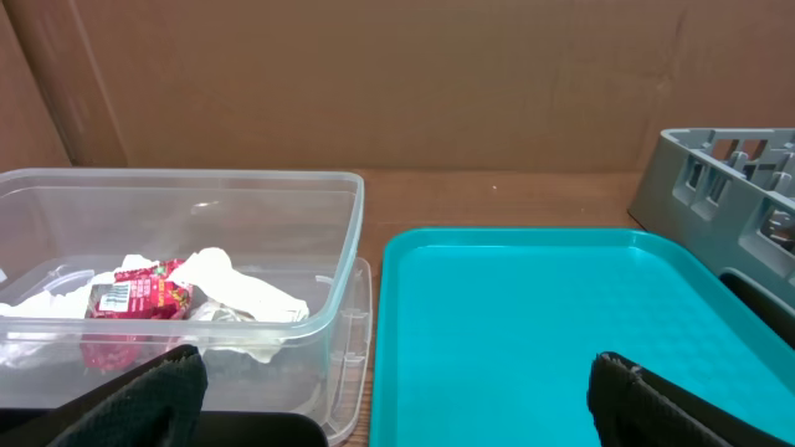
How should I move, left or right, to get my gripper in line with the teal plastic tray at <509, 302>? right
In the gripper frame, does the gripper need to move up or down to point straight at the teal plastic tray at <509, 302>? It's down.
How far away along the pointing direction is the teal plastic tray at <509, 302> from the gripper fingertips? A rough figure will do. I'd say 22 cm.
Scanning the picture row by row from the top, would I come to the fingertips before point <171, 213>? No.
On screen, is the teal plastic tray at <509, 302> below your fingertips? No.
